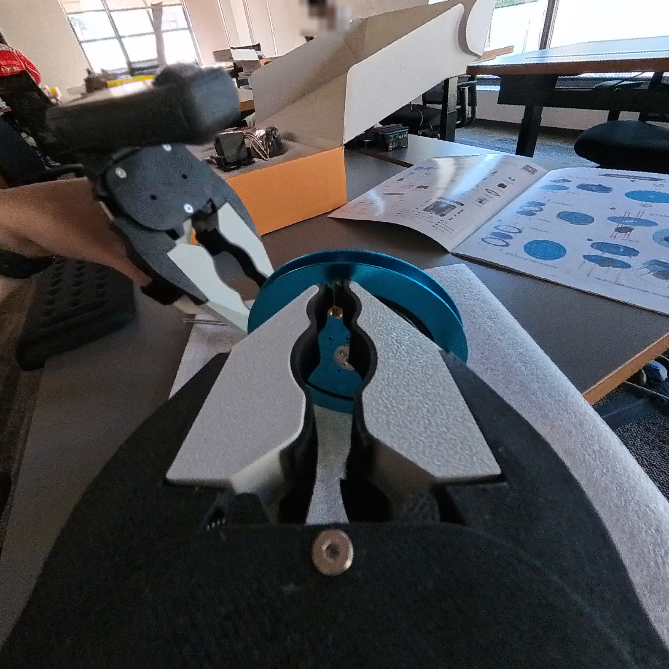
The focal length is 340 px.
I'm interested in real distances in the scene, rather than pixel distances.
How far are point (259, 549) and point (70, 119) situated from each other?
234 mm

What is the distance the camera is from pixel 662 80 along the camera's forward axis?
1017mm

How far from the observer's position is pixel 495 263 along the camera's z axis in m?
0.348

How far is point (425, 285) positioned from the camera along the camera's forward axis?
0.156 metres

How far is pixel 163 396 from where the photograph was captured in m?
0.270

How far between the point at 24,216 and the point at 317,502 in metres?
0.261

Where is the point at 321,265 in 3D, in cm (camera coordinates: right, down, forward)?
(-0.6, -3.2, 15.1)

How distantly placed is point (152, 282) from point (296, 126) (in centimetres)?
47.0

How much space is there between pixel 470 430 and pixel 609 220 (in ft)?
1.433

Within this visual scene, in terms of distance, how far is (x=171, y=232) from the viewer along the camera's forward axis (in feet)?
0.745

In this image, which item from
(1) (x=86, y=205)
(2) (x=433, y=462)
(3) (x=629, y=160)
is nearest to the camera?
(2) (x=433, y=462)

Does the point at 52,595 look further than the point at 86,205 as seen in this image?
No

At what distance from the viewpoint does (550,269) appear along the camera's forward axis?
12.91 inches

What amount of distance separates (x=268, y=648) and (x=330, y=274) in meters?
0.126

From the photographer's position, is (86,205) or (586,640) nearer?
(586,640)

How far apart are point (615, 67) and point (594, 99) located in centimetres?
16.0

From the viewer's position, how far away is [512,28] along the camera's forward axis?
307.3cm

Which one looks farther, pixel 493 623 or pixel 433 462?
pixel 433 462

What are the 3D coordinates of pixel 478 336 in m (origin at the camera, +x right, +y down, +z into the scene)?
(0.115, 0.000, 0.271)

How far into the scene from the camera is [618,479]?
0.182m

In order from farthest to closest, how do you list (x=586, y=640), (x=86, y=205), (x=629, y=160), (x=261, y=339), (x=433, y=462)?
(x=629, y=160) → (x=86, y=205) → (x=261, y=339) → (x=433, y=462) → (x=586, y=640)

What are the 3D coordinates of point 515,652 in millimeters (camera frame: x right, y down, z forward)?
(22, 38, 43)

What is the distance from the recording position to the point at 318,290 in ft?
0.407
